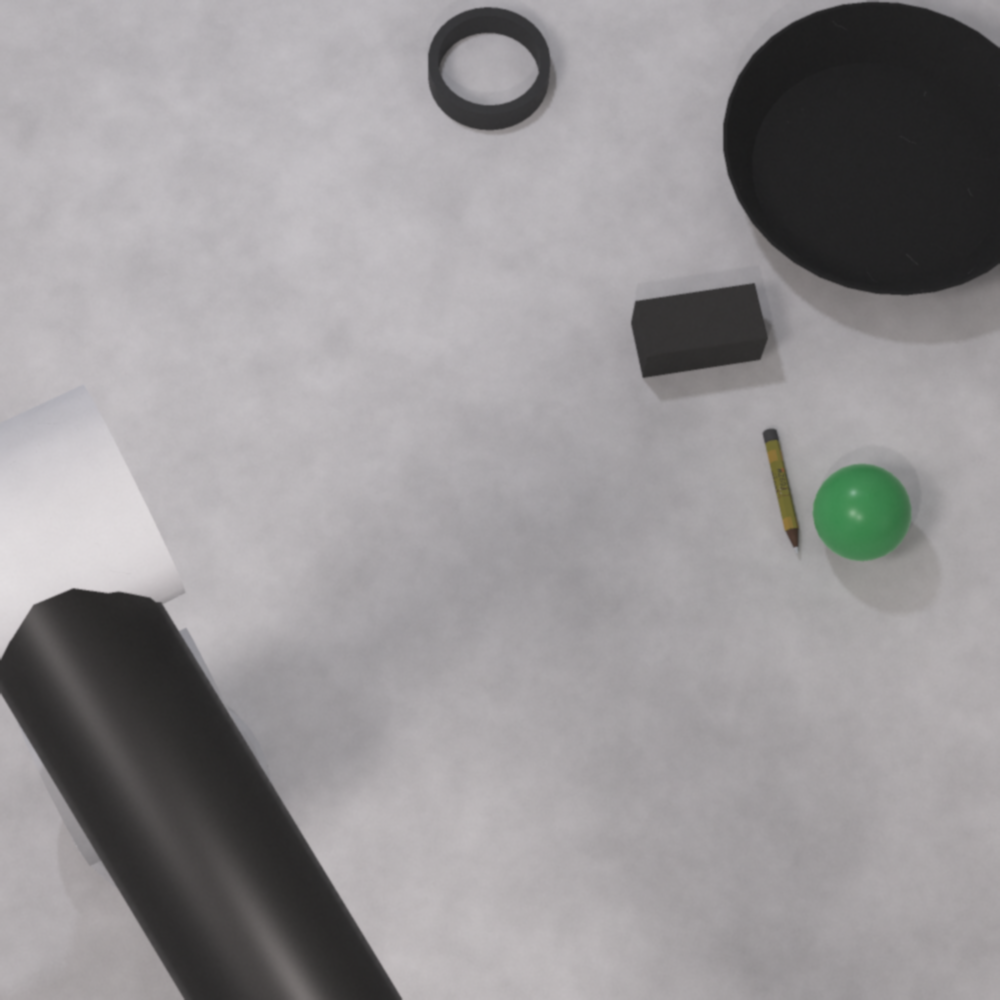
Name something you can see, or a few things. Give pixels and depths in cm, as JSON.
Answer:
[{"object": "pan", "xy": [872, 147], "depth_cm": 156.8}, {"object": "ball", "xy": [862, 512], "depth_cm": 140.6}]

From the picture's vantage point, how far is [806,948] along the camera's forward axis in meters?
1.37

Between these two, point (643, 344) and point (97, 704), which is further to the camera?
point (643, 344)

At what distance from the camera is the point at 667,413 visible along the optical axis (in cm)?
149.6

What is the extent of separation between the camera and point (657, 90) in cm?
158.4

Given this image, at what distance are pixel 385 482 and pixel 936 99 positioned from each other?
0.51m

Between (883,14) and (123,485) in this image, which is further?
(883,14)

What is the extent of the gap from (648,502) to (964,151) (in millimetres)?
368

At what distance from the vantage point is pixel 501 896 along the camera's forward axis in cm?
137.9

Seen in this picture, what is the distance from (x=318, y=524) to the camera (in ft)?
4.80

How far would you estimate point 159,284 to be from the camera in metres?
1.52

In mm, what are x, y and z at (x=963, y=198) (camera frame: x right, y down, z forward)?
(342, -223, 1555)

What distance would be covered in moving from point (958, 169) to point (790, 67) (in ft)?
0.48

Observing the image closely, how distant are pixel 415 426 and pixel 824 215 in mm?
342

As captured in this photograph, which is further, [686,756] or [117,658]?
[686,756]

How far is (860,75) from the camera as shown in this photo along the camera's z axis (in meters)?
1.59

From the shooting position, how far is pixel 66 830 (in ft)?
4.55

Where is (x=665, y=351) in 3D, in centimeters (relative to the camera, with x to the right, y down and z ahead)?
(11.5, -10.4, 146.9)
